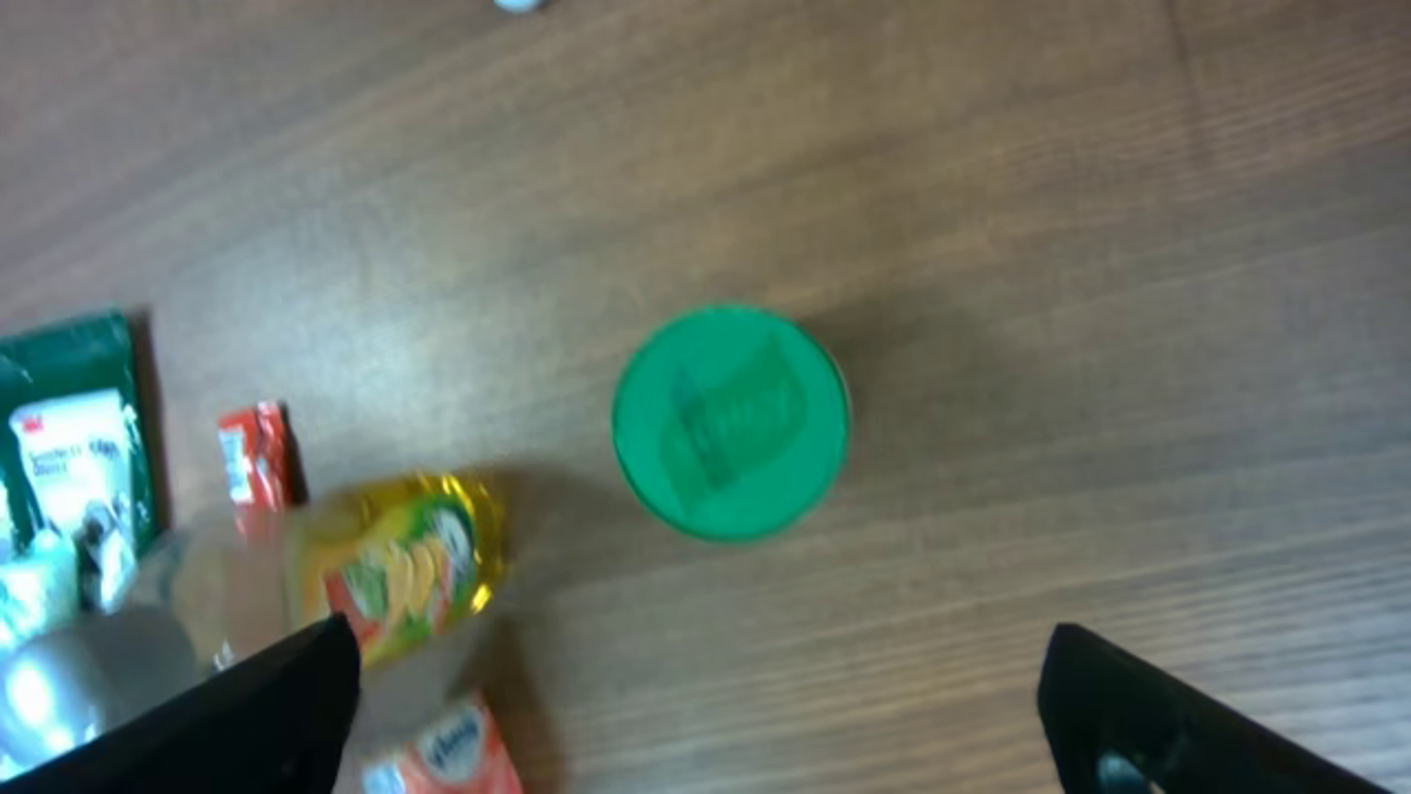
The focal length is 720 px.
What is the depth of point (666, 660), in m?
0.288
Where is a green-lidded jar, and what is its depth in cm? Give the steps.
Position in the image: (733, 420)
Opposite edges: (648, 507), (814, 340)
Apparent size = √((814 − 648)² + (507 − 340)²) = 235 px
True size ≈ 6.5 cm
Depth = focal length × true size / apparent size = 720 × 6.5 / 235 = 19.9 cm
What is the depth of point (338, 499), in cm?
24.0
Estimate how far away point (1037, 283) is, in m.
0.254
